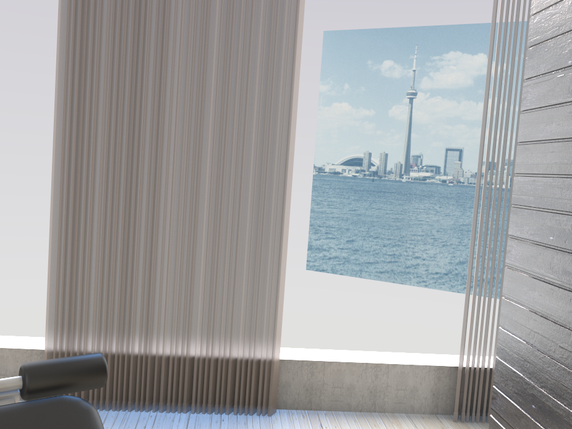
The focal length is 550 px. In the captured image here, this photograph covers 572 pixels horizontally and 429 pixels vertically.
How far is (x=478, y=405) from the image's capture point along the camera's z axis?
9.26ft

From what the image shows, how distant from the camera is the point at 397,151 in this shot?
31714 millimetres

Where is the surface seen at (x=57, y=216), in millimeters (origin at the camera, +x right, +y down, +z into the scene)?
(-1076, 7, 2560)

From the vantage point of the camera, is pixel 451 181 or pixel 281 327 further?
pixel 451 181

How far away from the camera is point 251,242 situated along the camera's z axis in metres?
2.64

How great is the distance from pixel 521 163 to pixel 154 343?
6.03 feet

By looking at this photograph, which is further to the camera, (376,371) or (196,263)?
(376,371)

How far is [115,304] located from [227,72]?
1.23 metres

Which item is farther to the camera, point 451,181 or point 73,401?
point 451,181

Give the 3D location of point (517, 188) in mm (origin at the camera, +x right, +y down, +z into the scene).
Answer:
(930, -103, 2223)

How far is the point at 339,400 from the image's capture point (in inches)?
111

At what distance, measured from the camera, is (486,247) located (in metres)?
29.9

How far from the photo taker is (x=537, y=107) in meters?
2.11

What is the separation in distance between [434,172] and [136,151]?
97.9 feet

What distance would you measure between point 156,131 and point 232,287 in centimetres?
83

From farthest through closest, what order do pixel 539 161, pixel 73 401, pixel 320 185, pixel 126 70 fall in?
pixel 320 185 > pixel 126 70 > pixel 539 161 > pixel 73 401

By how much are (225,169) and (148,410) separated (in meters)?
1.23

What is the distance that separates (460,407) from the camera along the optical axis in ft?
9.50

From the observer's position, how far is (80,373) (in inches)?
49.1

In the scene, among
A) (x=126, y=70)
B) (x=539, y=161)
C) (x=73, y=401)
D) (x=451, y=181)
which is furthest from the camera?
(x=451, y=181)

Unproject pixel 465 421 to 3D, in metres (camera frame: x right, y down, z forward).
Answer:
(0.92, 1.05, 2.82)

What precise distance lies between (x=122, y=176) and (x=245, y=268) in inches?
28.7

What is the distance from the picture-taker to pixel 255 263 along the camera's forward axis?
265cm
